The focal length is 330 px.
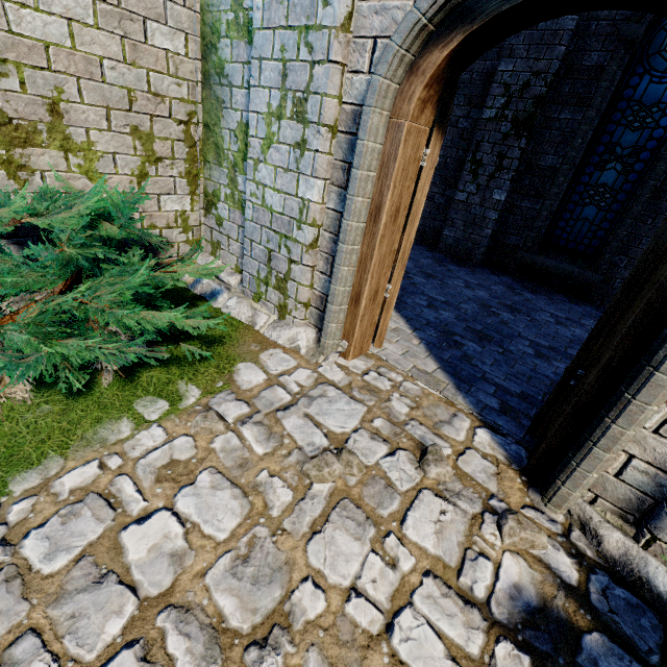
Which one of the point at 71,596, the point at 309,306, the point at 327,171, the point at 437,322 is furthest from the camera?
the point at 437,322

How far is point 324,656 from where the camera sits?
1.55 meters

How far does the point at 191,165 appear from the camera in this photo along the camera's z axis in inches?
154

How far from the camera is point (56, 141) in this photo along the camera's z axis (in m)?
2.96

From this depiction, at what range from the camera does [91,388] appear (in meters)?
2.59

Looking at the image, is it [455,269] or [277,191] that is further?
[455,269]

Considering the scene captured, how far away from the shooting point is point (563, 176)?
5.95 m

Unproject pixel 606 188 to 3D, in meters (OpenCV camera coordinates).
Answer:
(5.01, -2.67, 6.13)

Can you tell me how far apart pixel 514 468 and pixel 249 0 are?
14.5 ft

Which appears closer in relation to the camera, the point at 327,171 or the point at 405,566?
the point at 405,566

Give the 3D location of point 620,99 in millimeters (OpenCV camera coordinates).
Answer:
(4903, -3996, 5695)

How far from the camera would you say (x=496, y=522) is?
205 centimetres

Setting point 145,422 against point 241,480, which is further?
point 145,422

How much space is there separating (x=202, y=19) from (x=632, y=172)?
702 cm

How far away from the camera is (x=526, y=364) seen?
3.85 meters

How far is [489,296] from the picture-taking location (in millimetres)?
5680

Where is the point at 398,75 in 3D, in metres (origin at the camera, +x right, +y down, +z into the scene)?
(0.42, -1.65, 2.13)

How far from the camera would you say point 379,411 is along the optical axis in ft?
9.07

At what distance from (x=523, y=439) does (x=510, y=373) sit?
103 centimetres

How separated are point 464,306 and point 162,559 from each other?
4.66m

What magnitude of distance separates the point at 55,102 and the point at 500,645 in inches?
192

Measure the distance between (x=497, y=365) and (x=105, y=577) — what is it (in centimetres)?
371

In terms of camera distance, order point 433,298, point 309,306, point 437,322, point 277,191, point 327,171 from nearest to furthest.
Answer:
point 327,171
point 277,191
point 309,306
point 437,322
point 433,298
